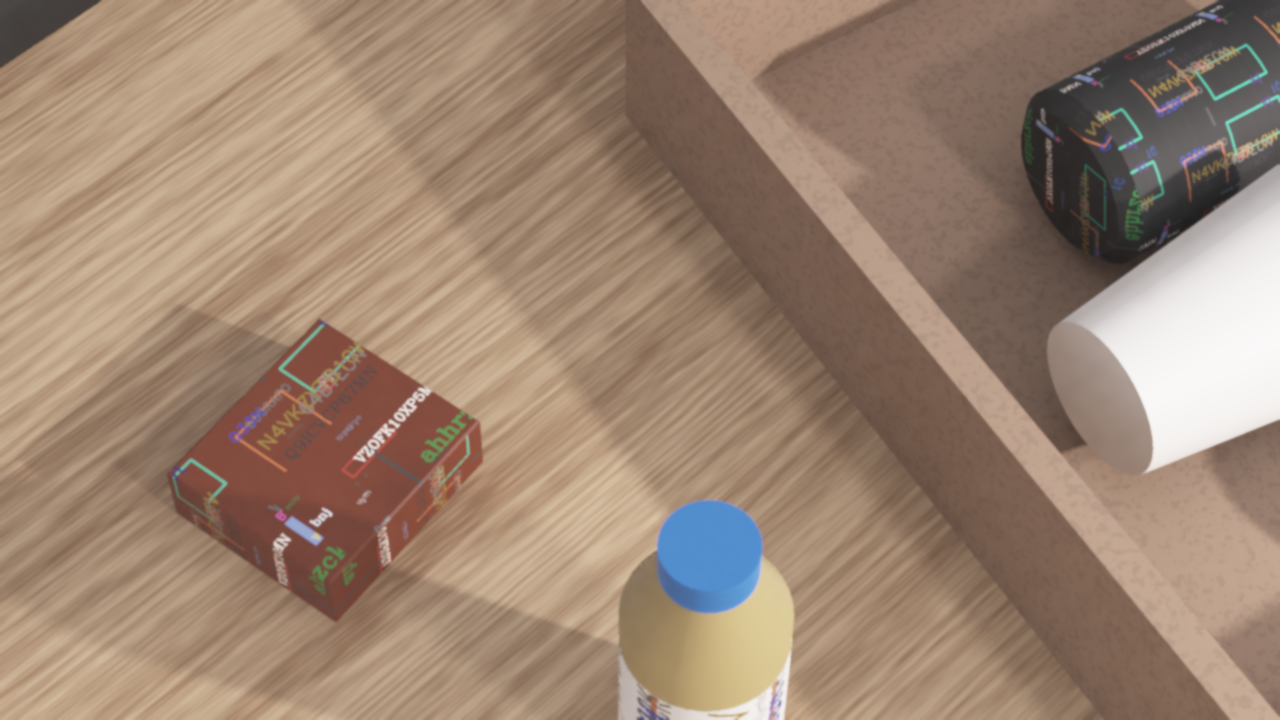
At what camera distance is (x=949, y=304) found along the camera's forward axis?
3.295 ft

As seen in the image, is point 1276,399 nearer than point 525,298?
Yes

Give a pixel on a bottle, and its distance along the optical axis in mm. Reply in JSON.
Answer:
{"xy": [705, 623], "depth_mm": 808}

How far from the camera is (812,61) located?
3.500ft

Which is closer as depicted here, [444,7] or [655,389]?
[655,389]

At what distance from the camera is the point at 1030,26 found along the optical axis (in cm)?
107.7

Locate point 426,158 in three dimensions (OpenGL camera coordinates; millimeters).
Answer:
(-79, 75, -1044)

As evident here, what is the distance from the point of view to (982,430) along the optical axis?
0.90 m

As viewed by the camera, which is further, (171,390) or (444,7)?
(444,7)

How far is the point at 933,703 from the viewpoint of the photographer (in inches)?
36.19

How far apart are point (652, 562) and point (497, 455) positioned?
15.8 cm

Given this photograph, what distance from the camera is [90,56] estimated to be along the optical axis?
107.0 centimetres

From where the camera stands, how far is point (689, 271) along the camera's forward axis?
1.01m

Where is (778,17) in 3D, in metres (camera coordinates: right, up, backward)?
(0.051, 0.127, -1.040)

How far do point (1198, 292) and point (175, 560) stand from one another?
35.2 cm

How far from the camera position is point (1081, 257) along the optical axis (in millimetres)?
1016

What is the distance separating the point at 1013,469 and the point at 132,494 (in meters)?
0.30

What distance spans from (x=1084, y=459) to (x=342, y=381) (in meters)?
0.26
